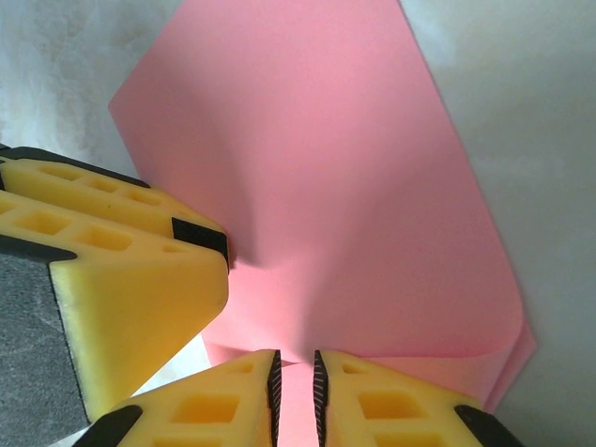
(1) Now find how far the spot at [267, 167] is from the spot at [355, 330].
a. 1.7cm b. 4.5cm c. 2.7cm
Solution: b
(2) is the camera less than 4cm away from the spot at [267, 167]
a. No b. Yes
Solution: a
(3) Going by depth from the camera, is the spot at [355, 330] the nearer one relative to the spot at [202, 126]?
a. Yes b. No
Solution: a
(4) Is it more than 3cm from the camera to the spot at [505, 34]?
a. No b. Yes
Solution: b
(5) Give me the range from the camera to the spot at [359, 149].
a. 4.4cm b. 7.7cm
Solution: b
